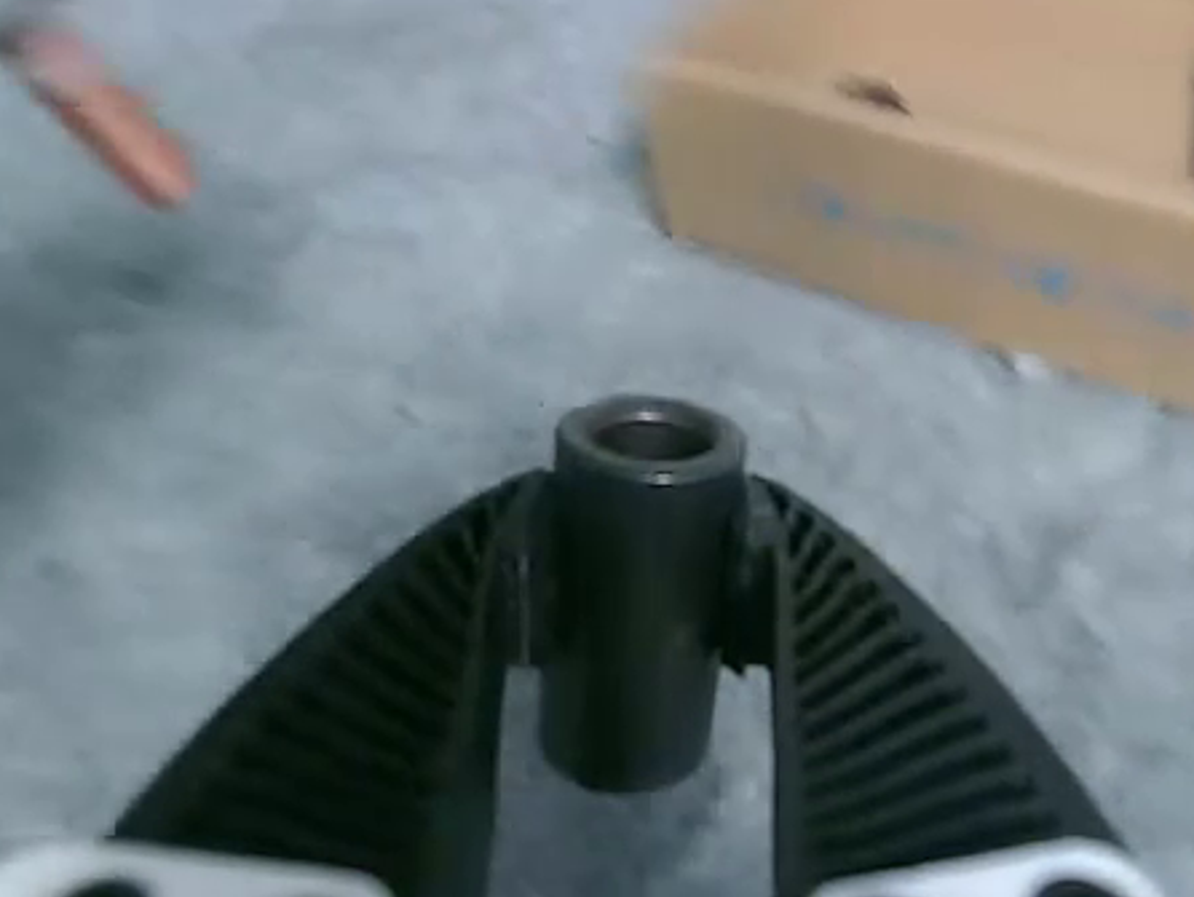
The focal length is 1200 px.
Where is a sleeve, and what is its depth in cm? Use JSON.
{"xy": [633, 614], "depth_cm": 12.0}
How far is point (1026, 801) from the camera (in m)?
0.084
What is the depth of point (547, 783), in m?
0.198
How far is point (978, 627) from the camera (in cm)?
21.0
